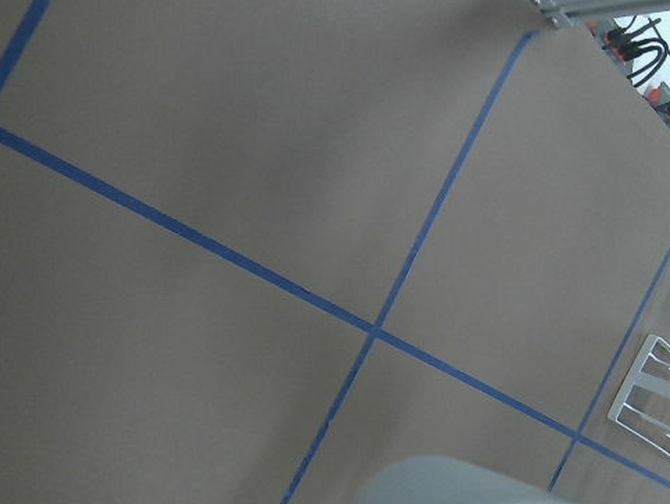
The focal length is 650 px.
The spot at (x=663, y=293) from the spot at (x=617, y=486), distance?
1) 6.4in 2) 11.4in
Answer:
2)
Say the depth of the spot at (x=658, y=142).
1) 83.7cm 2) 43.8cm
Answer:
1)
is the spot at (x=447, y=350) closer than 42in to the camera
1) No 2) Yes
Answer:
2)
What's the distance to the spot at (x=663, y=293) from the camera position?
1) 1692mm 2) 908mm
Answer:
2)
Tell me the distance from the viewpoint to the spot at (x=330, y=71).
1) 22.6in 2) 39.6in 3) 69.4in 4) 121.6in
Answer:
1)
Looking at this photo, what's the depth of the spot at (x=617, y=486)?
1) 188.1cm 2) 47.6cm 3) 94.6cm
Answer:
3)
